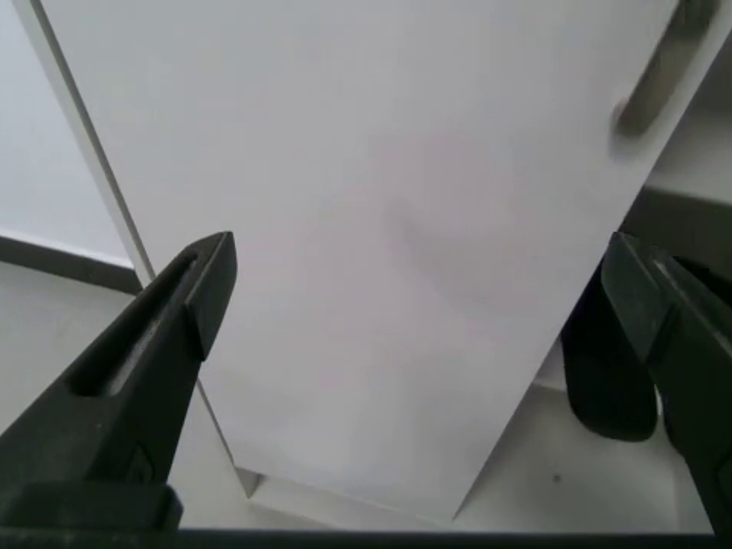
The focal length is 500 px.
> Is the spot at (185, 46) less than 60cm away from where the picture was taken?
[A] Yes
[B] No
A
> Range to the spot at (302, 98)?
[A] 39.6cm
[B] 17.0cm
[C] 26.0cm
C
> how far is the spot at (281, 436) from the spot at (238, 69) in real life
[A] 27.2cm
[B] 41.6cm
B
